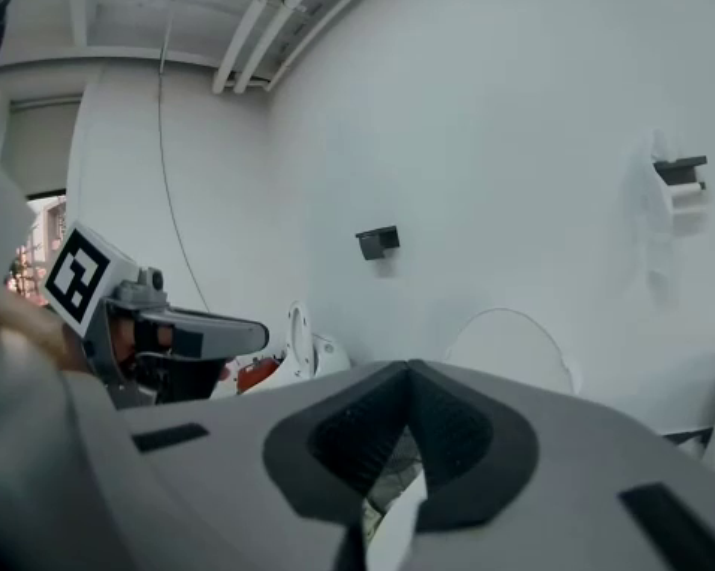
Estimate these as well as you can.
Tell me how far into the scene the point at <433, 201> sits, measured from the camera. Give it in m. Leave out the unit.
0.836
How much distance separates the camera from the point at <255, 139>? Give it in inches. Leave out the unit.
66.0
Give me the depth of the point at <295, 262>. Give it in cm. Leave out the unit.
182.5
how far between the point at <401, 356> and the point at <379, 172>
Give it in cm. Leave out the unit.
97.9
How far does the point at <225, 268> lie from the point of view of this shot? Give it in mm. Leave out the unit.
1638
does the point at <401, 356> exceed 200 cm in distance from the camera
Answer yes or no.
no
